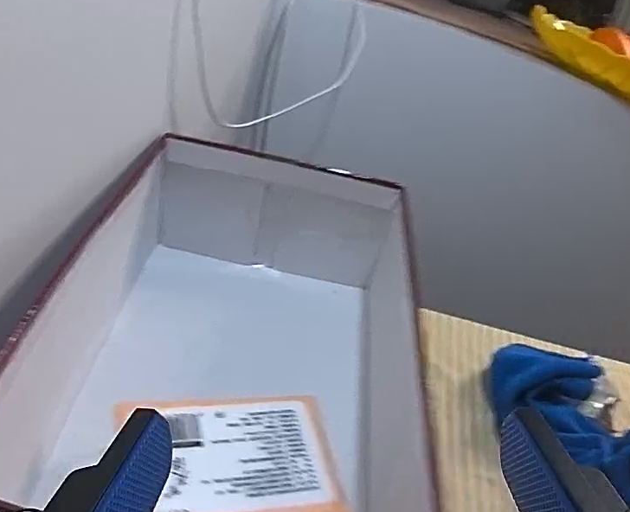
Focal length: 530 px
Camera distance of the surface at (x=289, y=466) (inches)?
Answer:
About 9.4 in.
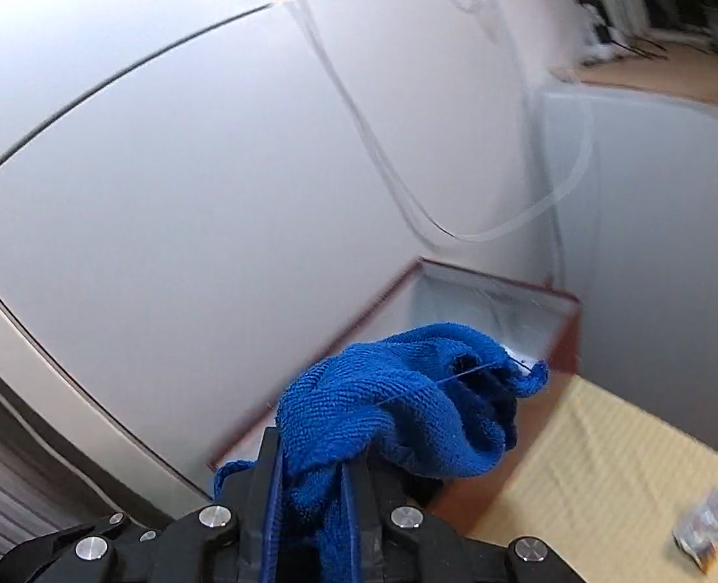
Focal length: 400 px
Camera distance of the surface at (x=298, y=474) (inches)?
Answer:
About 3.7 in.
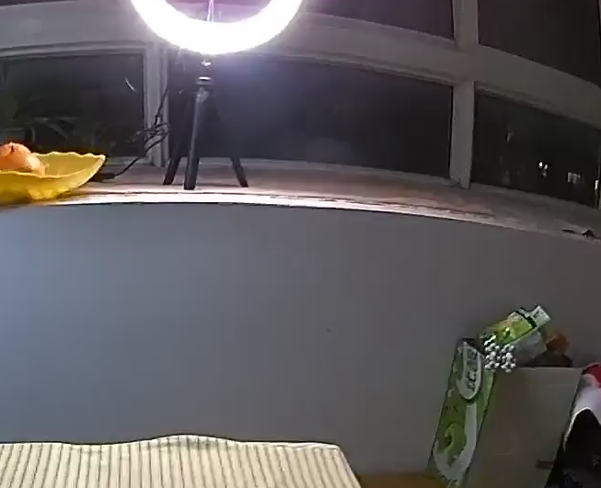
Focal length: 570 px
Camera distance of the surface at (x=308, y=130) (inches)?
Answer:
About 61.8 in.
